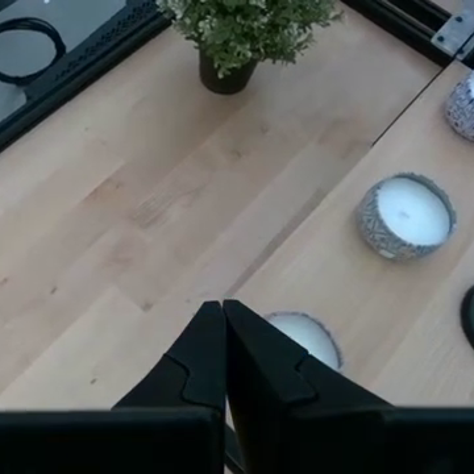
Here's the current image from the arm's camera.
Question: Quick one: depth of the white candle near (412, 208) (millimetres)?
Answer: 305 mm.

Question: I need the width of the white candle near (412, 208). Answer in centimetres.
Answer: 5.6 cm.

